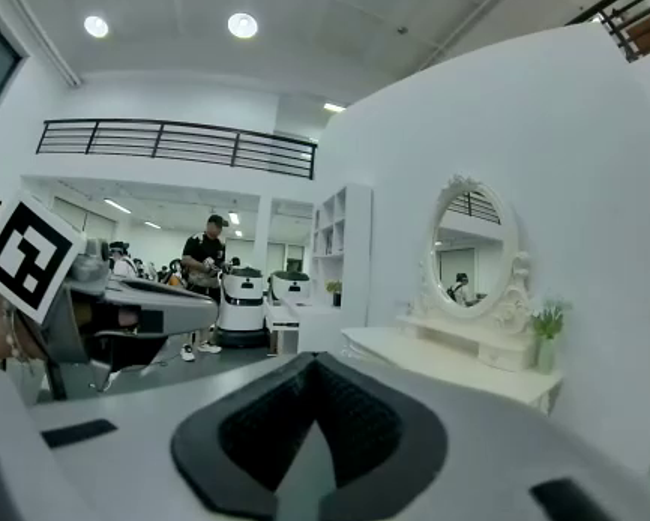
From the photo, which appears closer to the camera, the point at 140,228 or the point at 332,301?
the point at 332,301

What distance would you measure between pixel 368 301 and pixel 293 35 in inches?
205.17

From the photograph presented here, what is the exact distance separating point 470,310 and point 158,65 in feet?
20.444

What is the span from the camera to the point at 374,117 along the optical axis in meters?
2.014

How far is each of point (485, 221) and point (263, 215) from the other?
3.428m

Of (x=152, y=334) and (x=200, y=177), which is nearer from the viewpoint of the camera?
(x=152, y=334)

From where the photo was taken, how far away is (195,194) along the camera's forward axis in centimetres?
389.0

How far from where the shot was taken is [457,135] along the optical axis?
107.8 cm

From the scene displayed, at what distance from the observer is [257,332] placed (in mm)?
2905

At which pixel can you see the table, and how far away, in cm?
(470,368), 71.9 cm

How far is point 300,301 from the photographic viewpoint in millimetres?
2483

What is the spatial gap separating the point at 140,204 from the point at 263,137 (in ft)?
12.434

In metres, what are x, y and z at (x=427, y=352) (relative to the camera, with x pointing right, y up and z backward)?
(0.452, -0.410, -0.931)

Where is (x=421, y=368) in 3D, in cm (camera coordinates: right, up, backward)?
(34.1, -38.7, -73.9)

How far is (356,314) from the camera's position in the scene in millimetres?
1898

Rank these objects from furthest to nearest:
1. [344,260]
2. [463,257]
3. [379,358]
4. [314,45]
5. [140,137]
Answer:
[314,45] → [140,137] → [344,260] → [463,257] → [379,358]

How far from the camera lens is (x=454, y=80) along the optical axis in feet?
3.407

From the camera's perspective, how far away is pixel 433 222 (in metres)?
1.229
